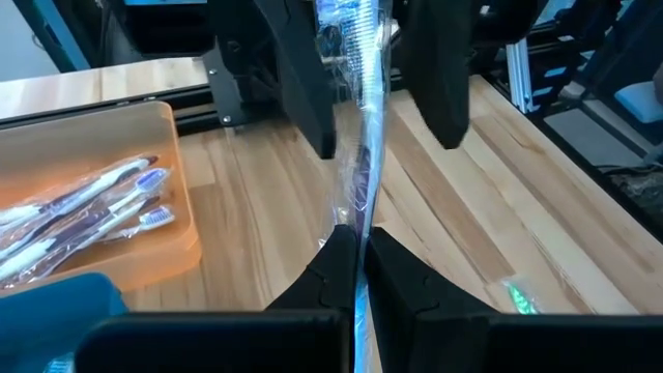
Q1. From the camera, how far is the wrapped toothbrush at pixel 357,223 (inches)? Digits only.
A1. 3.9

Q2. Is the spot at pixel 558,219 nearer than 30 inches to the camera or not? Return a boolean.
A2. true

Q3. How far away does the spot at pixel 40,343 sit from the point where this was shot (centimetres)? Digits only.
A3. 26.7

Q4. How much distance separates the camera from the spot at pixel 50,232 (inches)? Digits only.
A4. 12.3

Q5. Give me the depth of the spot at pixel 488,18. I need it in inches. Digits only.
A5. 6.6

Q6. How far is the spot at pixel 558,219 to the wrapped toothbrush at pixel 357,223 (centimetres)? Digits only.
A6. 38.5

